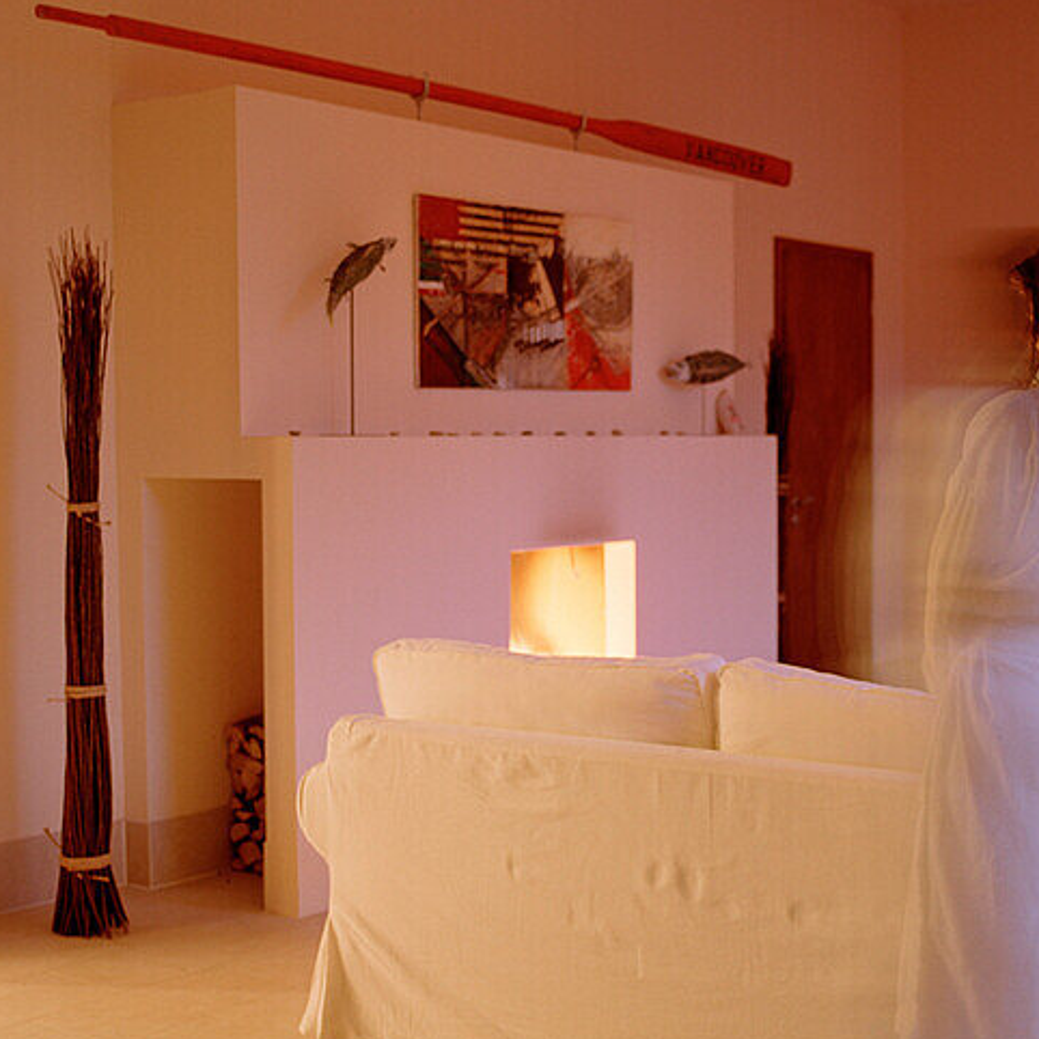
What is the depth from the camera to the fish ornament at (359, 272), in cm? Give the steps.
Edges: (390, 238), (327, 313)
Physical size across the view ≈ 29.4 cm
Size in pixels = √((390 − 327)² + (313 − 238)²) = 98 px
Focal length ≈ 1880 px
Distance from the camera = focal length × physical size / size in pixels = 1880 × 29.4 / 98 = 564.0 cm
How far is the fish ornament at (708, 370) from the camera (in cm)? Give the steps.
Edges: (662, 377), (743, 359)
Physical size across the view ≈ 31.8 cm
Size in pixels = √((743 − 662)² + (377 − 359)²) = 83 px
Distance from the camera = focal length × physical size / size in pixels = 1880 × 31.8 / 83 = 720.3 cm
